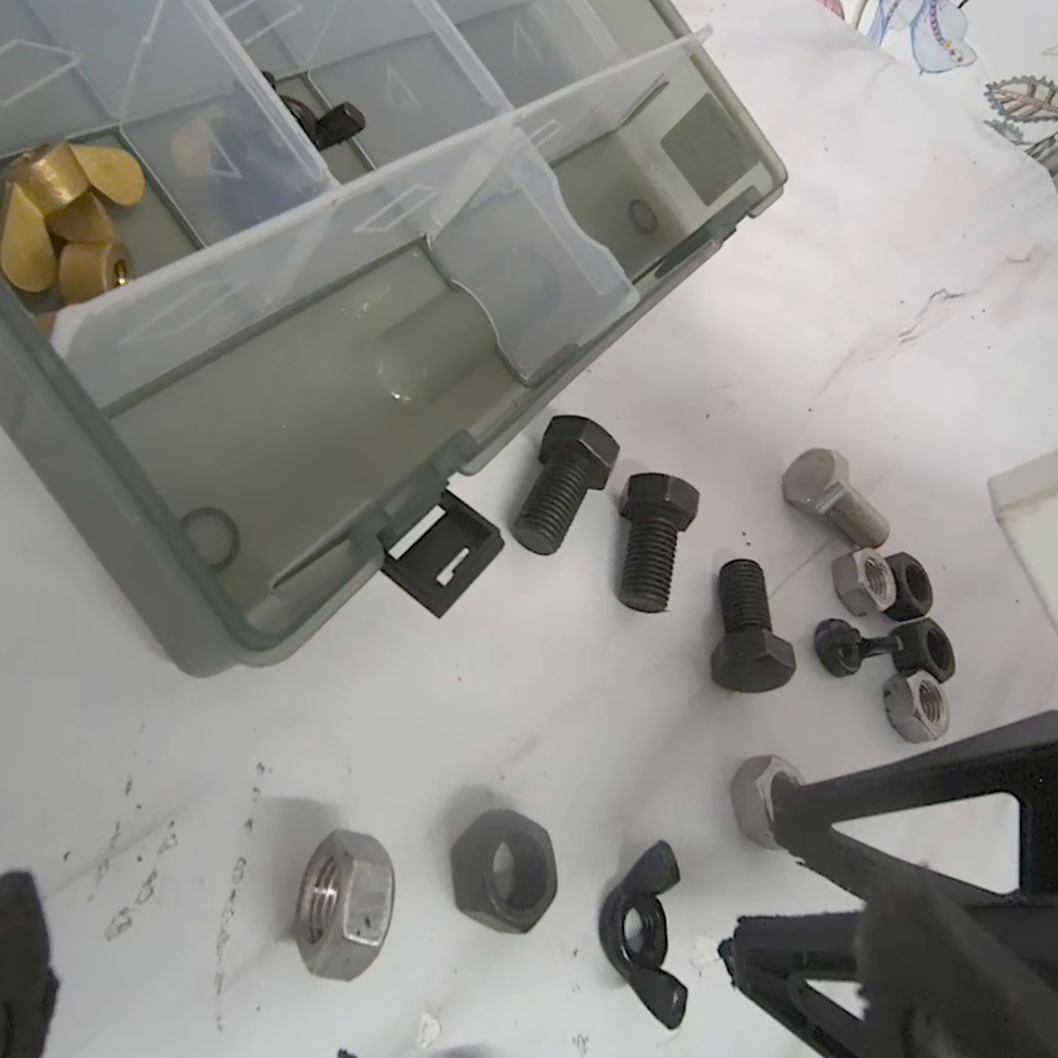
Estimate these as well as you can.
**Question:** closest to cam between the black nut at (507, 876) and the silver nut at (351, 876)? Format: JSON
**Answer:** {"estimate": "silver nut"}

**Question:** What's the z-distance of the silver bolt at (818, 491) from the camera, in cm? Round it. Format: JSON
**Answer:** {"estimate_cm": 34}

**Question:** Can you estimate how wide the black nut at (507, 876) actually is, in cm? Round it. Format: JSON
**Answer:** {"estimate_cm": 3}

